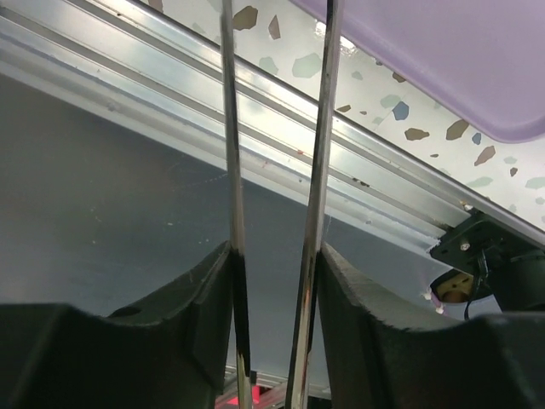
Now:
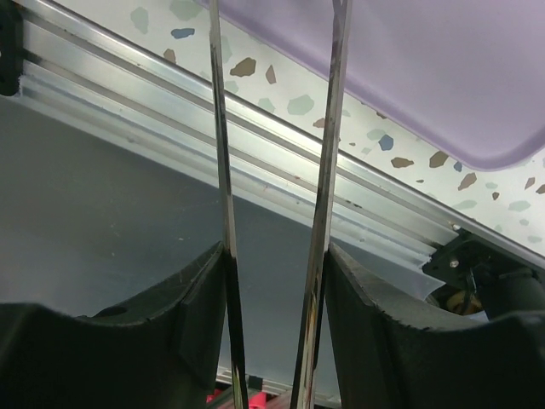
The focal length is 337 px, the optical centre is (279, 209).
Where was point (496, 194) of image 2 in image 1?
[514, 170]
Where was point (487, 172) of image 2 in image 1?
[508, 145]
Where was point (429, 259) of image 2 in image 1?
[438, 242]
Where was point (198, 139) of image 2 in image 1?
[189, 107]
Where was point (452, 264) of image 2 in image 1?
[463, 247]
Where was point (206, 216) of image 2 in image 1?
[198, 197]
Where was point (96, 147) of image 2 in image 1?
[71, 117]
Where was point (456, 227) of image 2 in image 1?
[468, 207]
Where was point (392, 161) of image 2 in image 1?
[406, 133]
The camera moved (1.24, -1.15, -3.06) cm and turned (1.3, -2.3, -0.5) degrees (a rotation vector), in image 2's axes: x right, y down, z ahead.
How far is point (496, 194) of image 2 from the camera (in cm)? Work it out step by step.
In image 1: (514, 170)
Lens distortion: small
With the camera's turn undone = (514, 170) rotated by (-1.3, 2.3, 0.5) degrees = (534, 179)
Parallax in x = 534 - 496 = 38 px
Pixels from centre = 534 - 279 = 255 px
Depth = (focal length * move right - pixels from centre * move ahead) / parallax = (337 * 1.24 - 255 * (-3.06)) / 38 = (417.88 - (-780.3)) / 38 = 1198.18 / 38 = 31.5 cm
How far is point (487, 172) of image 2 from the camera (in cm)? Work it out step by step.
In image 1: (508, 145)
Lens distortion: small
With the camera's turn undone = (508, 145) rotated by (-1.3, 2.3, 0.5) degrees = (528, 153)
Parallax in x = 528 - 487 = 41 px
Pixels from centre = 528 - 279 = 249 px
Depth = (focal length * move right - pixels from centre * move ahead) / parallax = (337 * 1.24 - 249 * (-3.06)) / 41 = (417.88 - (-761.94)) / 41 = 1179.82 / 41 = 28.8 cm
